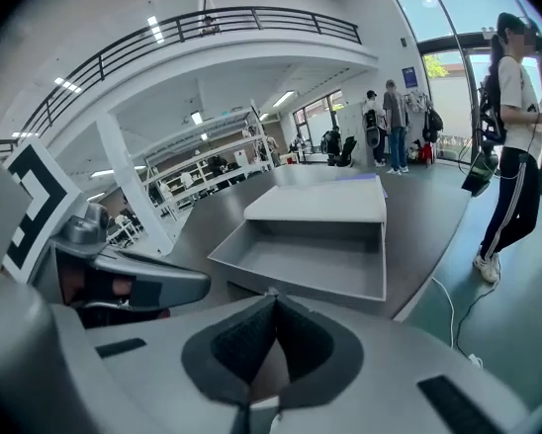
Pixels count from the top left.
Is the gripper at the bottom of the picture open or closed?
Closed
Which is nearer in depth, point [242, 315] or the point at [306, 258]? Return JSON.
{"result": "point [242, 315]"}
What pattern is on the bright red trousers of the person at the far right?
The trousers of the person at the far right are not red; they are black with white stripes down the side.
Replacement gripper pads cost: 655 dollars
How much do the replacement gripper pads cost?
655 dollars
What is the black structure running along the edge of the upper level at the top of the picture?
Railing
